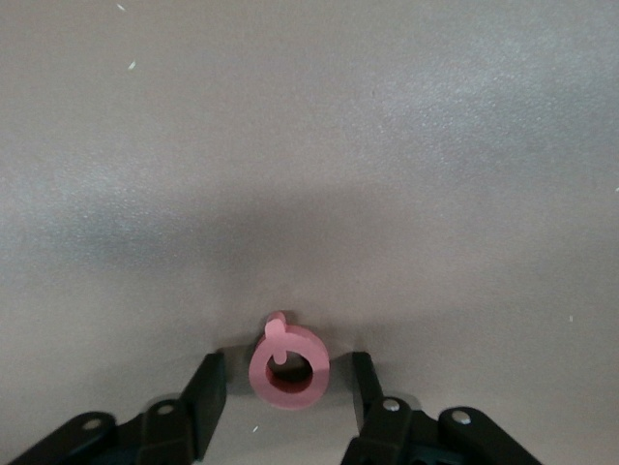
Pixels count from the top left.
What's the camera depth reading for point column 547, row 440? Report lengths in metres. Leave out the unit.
0.155
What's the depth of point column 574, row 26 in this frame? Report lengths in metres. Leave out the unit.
0.131
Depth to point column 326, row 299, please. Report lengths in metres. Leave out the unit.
0.150
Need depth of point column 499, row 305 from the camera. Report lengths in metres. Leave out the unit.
0.147
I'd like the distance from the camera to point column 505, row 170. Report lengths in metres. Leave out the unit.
0.139
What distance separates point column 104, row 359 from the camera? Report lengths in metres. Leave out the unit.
0.159
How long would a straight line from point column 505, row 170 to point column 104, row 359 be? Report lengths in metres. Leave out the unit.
0.180
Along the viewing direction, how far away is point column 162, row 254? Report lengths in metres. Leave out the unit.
0.151
